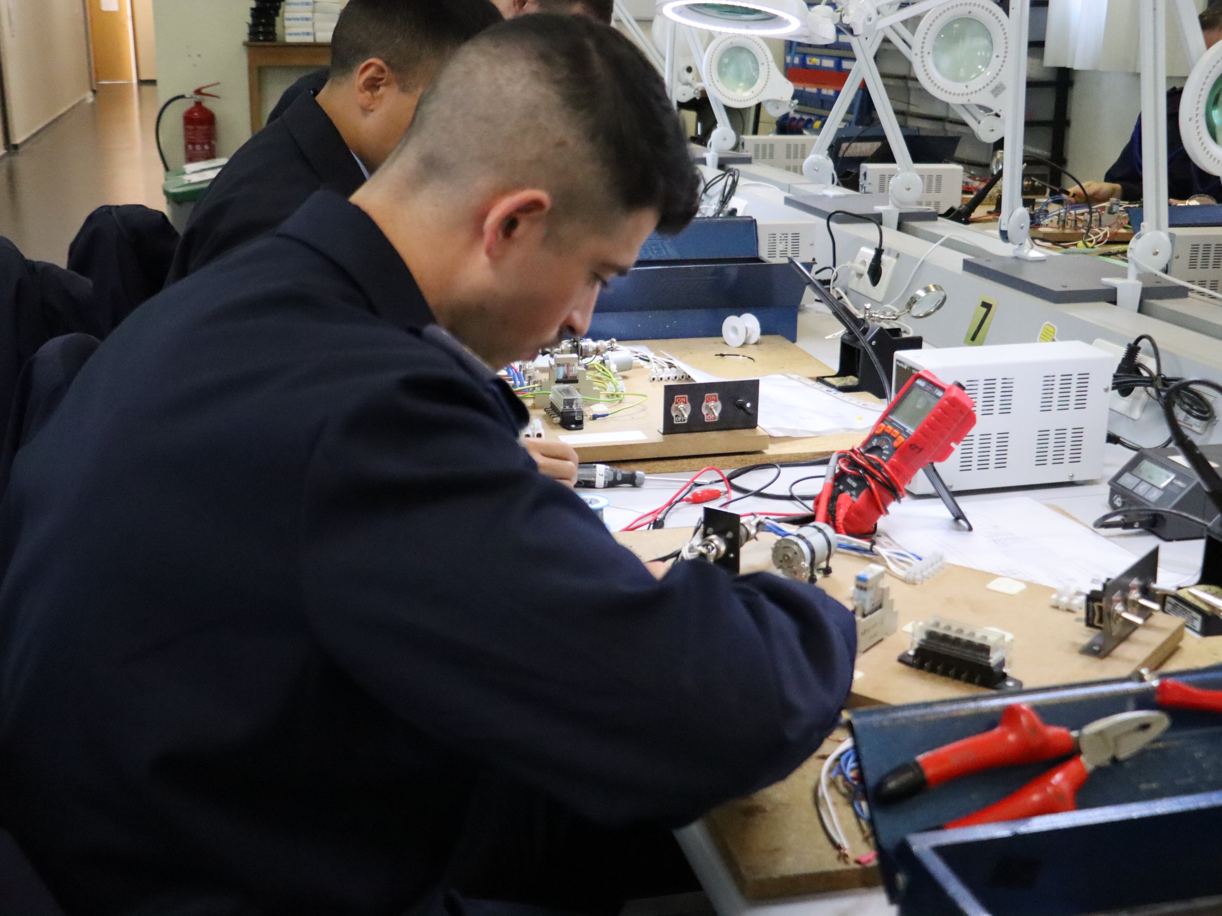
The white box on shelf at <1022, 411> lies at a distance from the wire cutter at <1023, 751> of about 2 ft.
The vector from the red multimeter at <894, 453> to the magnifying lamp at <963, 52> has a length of 3 ft.
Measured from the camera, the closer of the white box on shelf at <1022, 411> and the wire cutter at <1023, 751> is the wire cutter.
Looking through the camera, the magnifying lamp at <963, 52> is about 8 ft away.
